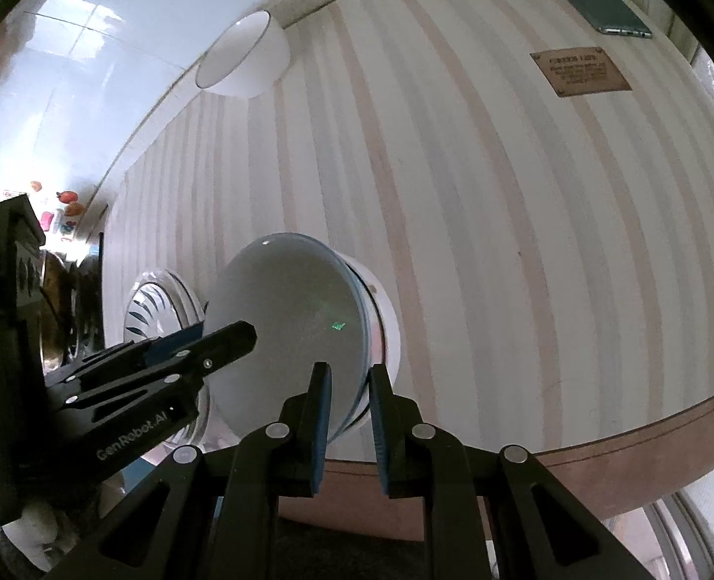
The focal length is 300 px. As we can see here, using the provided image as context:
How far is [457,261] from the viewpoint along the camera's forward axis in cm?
18.4

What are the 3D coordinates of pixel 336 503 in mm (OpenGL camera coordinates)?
(-17, -185, -216)

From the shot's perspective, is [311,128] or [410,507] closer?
[410,507]

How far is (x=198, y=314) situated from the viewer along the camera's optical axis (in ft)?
0.881

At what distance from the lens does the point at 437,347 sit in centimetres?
18.8

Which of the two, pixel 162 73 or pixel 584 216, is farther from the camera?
pixel 162 73

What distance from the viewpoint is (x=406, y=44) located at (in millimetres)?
199

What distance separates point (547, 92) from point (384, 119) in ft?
0.422

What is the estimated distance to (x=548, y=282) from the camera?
0.517 feet

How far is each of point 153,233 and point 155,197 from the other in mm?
57

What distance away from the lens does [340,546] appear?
7.82 inches

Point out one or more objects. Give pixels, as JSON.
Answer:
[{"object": "white bowl", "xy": [382, 315]}]

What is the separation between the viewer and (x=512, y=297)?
6.61 inches

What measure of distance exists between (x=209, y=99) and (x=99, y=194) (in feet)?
1.309

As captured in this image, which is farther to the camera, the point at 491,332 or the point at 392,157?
the point at 392,157

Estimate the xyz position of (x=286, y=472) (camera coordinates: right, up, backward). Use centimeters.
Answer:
(-1.7, -4.5, -6.3)

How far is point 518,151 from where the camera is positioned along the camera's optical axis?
165 mm

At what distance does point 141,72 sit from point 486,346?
510mm
